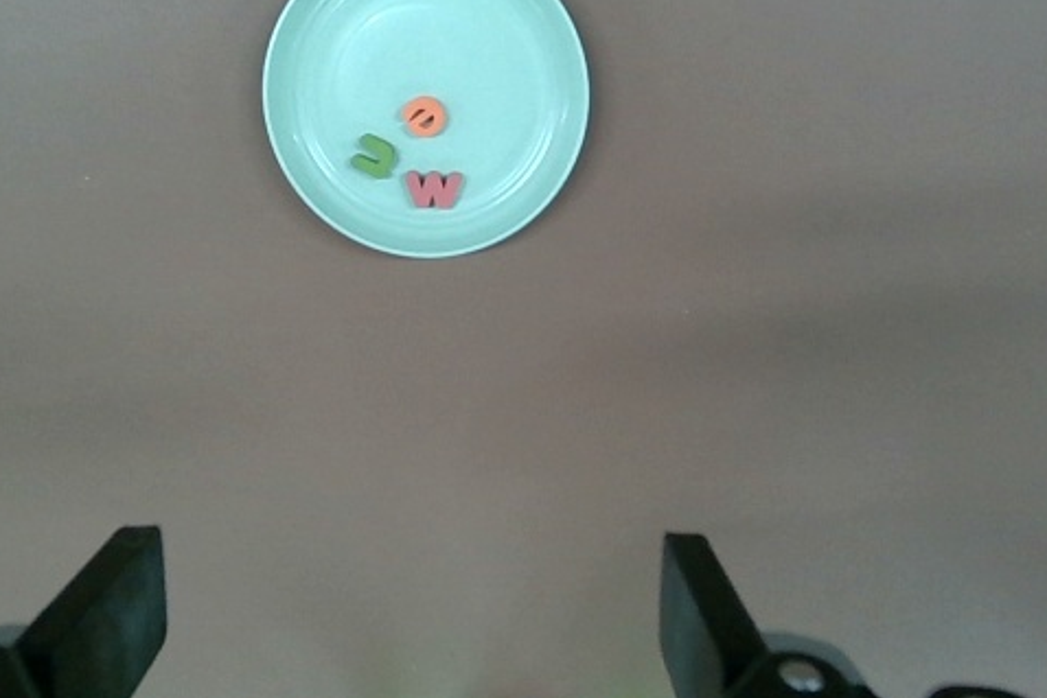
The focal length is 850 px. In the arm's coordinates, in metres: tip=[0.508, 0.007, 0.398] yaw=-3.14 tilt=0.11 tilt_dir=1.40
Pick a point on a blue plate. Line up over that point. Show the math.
Blue plate: at (410, 16)
Where the gripper would land: (464, 202)
Gap right in the image ≈ -0.032 m
Gap up in the image ≈ 0.117 m
Image right, in the arm's axes = (cos(yaw), sin(yaw)) = (cos(-3.14), sin(-3.14)) = (-1.000, -0.002)
Image up, in the arm's axes = (-sin(yaw), cos(yaw)) = (0.002, -1.000)
Move = gap right × image right + gap up × image up = -0.032 × (-1.000, -0.002) + 0.117 × (0.002, -1.000) = (0.032, -0.117) m
Target = tip + move = (0.508, 0.007) + (0.032, -0.117) = (0.540, -0.110) m
Length of the move = √(0.032² + (-0.117)²) = 0.121 m
Lined up before the move (within 0.02 m)? 0.121 ≥ 0.02, so no
